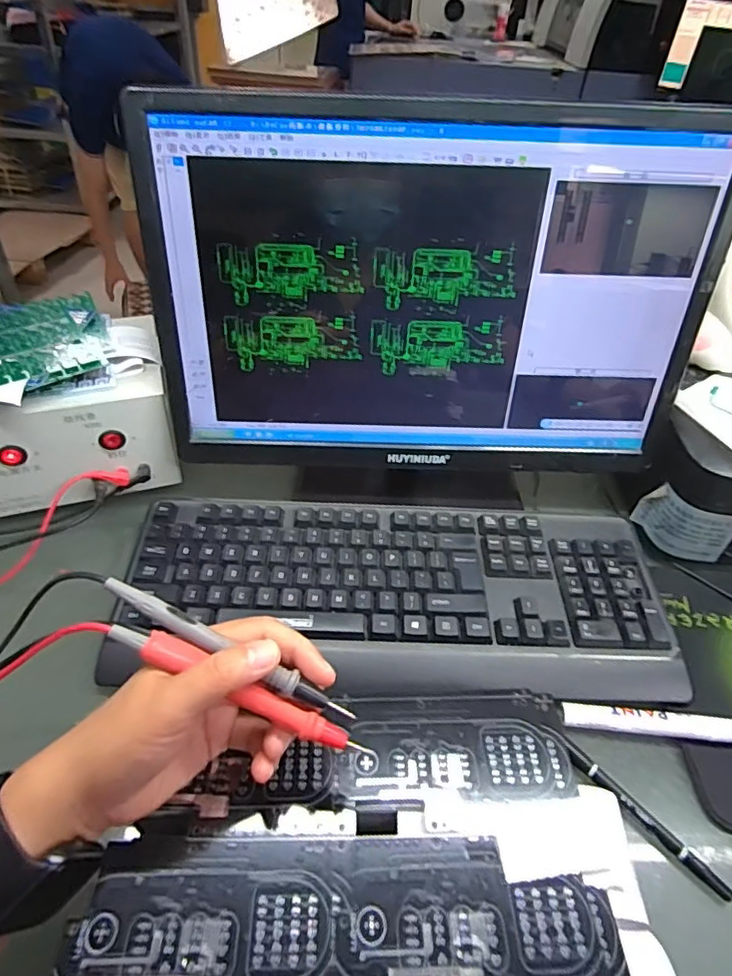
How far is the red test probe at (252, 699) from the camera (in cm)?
27.6
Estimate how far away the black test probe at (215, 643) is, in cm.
28.3
